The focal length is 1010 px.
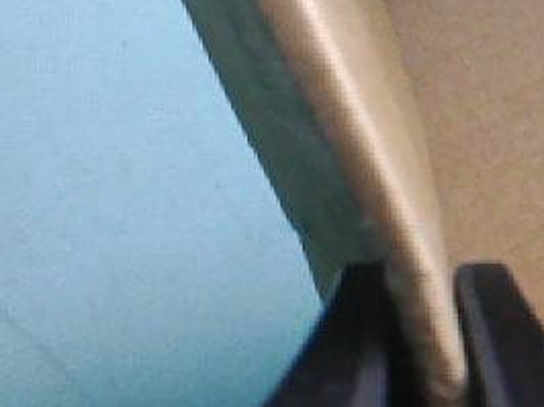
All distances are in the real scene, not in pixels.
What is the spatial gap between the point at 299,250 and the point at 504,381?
31.8 cm

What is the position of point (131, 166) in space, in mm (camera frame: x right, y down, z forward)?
(-53, -15, 403)

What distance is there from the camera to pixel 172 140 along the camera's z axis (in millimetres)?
413

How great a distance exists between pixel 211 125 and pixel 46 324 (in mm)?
101

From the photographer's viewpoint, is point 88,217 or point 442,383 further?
point 88,217

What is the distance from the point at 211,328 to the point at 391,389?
0.957ft

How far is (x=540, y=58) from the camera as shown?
19.2cm

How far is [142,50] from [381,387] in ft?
1.152

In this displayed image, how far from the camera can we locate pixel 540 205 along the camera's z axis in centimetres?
19.4

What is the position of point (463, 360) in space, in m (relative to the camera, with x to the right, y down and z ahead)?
(0.019, 0.015, 0.100)

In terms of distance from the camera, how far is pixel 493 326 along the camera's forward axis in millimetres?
99

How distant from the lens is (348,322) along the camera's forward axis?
0.103 m

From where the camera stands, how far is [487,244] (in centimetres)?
19.4

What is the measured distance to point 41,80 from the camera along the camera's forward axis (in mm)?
409

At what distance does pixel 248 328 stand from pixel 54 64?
0.130 metres

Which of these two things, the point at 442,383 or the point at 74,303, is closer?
the point at 442,383

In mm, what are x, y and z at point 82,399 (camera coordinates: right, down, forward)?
(-61, 64, 363)

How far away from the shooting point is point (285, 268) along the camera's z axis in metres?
0.402

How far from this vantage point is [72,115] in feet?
1.333

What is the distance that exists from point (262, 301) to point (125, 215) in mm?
60
